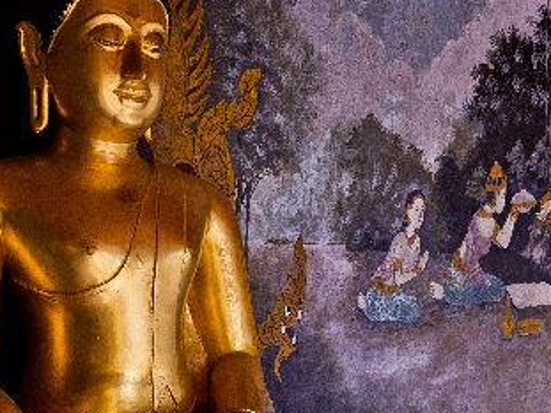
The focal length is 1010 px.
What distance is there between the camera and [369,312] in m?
2.46

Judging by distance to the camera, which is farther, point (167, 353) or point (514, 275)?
point (514, 275)

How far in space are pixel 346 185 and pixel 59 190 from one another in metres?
0.82

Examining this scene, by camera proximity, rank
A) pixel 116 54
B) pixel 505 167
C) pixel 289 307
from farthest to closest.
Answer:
pixel 505 167 → pixel 289 307 → pixel 116 54

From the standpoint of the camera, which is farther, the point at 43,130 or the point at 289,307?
the point at 289,307

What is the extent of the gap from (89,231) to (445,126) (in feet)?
3.79

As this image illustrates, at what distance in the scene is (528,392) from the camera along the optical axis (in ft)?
9.26

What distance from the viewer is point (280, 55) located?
2.34 m

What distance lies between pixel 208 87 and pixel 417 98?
61 cm

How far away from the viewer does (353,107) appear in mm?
2452

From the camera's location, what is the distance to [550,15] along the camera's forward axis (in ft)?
9.47

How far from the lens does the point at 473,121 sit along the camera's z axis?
269 cm

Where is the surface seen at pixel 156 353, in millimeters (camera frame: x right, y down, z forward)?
(-204, 260, 1827)

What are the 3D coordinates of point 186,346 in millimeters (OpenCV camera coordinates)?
(-165, 268, 1974)

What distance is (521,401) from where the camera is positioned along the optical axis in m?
2.80

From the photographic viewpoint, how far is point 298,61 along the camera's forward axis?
2364 mm

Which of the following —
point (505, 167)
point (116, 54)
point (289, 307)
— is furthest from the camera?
point (505, 167)

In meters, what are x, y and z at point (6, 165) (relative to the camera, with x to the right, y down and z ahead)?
(-0.43, -0.06, 1.80)

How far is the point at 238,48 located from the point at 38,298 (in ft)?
2.50

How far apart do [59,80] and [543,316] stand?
1.61 metres

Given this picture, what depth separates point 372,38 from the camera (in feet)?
8.17

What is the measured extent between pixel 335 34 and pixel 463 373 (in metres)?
0.94
